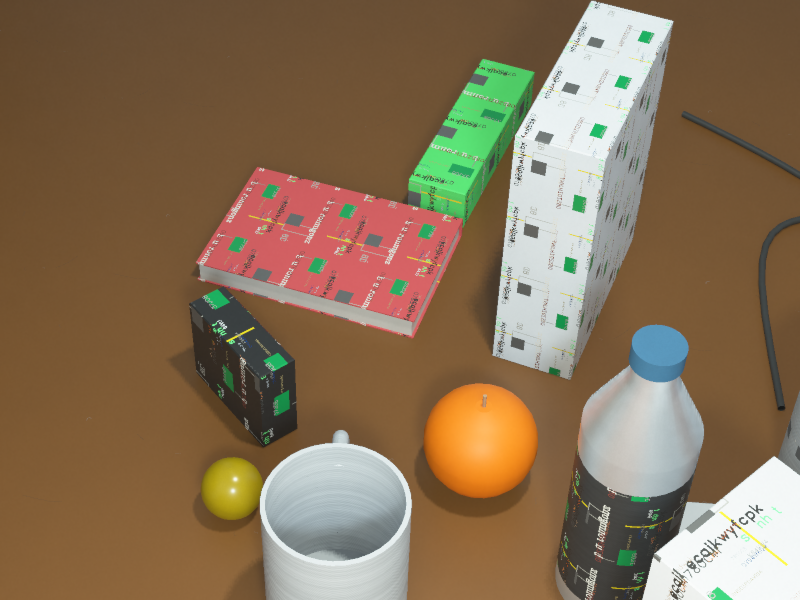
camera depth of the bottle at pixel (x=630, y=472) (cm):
82.7
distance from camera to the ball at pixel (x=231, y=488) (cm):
95.3
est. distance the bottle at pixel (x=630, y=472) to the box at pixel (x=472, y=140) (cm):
44.0
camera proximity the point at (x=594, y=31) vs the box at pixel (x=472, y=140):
point at (x=594, y=31)
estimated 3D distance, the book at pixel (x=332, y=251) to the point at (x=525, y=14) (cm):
37.7
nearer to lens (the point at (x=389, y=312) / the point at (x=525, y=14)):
point at (x=389, y=312)
